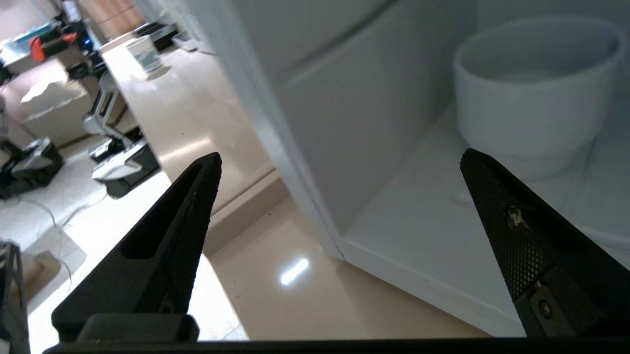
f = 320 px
Operator: Point [314, 329] or point [546, 176], which one's closer?
Robot: I'd say point [546, 176].
Operator: the depth at point [549, 271]?
Robot: I'd say 2.9 inches.
Operator: Report the depth value at point [416, 222].
Robot: 8.5 inches from the camera.
Operator: distance from camera to point [76, 321]?
Robot: That's 2.3 inches.
Operator: how far away is point [145, 285] from the camera in this shot
Robot: Around 2.6 inches.
Operator: Give an estimate of the distance between point [76, 321] and point [334, 231].
Robot: Around 6.8 inches.
Operator: Roughly how far is point [416, 222] from point [549, 271] in the actual scene?
Robot: Close to 5.7 inches.
Operator: Checking: how far is point [145, 285] from point [546, 176]?
Robot: Around 8.8 inches.
